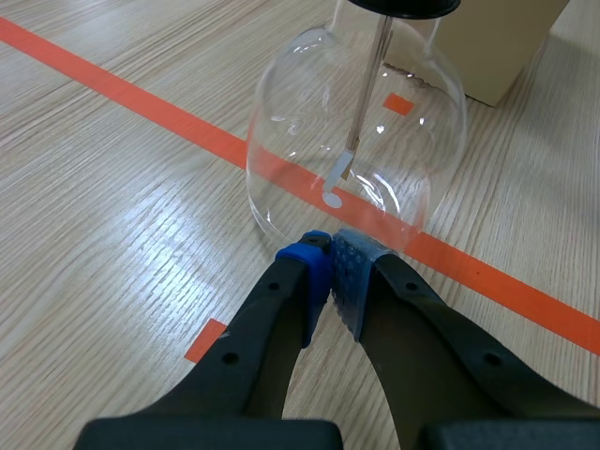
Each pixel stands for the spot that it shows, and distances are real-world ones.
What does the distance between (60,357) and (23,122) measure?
0.496 feet

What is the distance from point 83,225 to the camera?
7.24 inches

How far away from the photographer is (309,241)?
0.394 feet

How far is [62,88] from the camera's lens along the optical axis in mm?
237

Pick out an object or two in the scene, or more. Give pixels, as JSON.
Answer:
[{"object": "glass electroscope flask", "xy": [286, 131]}, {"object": "thin rod", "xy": [368, 84]}]

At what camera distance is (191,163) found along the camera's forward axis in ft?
0.703

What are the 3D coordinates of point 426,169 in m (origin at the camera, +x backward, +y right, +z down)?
(-0.236, 0.079, -0.041)

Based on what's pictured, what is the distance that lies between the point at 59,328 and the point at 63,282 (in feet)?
0.072

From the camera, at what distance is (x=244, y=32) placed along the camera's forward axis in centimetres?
30.0

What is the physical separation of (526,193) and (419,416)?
0.671 feet

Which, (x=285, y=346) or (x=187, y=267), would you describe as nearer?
(x=285, y=346)

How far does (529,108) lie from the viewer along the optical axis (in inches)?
11.40

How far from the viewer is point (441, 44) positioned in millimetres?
270

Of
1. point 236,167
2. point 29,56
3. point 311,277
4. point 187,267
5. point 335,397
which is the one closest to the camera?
point 311,277

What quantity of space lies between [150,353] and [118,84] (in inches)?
7.32

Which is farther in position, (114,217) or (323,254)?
(114,217)

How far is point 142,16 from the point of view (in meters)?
0.296

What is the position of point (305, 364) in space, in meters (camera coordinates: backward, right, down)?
(-0.159, 0.001, 0.057)
